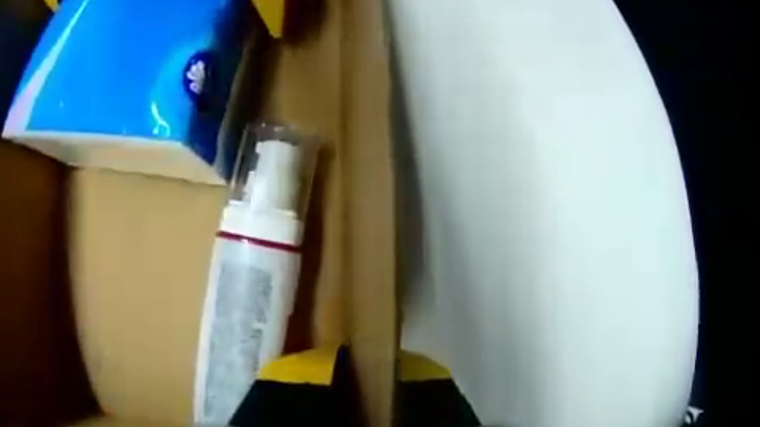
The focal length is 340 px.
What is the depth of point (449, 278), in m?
0.13
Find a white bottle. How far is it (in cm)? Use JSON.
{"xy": [254, 261], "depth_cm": 10.1}
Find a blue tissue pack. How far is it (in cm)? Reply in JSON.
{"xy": [130, 81], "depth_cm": 8.3}
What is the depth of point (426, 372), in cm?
8.4
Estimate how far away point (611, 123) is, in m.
0.15
